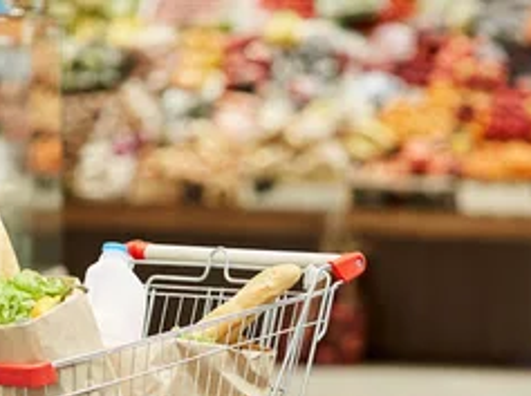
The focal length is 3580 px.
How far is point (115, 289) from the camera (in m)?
5.708
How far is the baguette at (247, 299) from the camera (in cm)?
562.5
